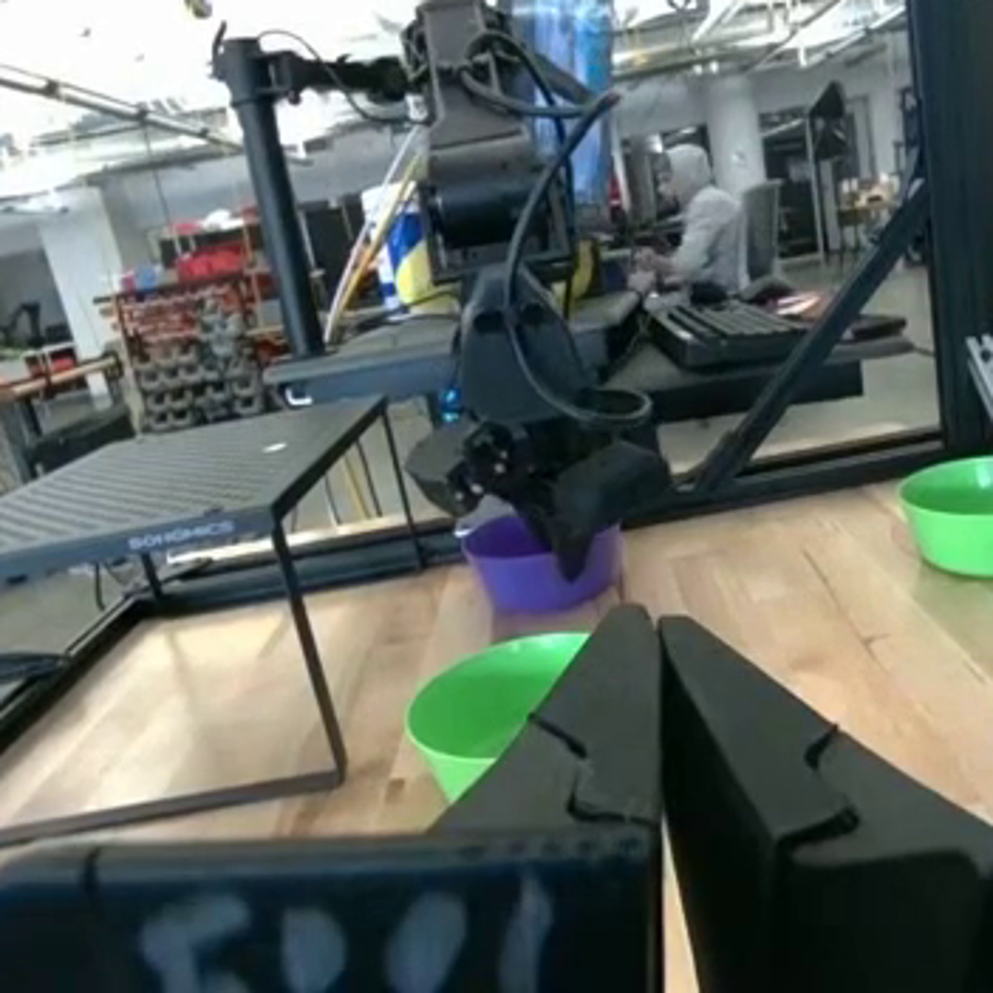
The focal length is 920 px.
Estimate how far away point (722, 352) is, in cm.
97.0
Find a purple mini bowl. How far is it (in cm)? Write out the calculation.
Location: (513, 564)
Edge pixels: (468, 559), (615, 575)
Apparent span = √((615 - 468)² + (575 - 559)²) = 148 px
Actual span ≈ 10.1 cm
Distance from the camera = focal length × actual span / apparent span = 920 × 10.1 / 148 = 62.8 cm
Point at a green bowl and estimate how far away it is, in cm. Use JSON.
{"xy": [476, 700], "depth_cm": 46.7}
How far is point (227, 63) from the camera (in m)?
1.097
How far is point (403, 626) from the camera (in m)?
0.654
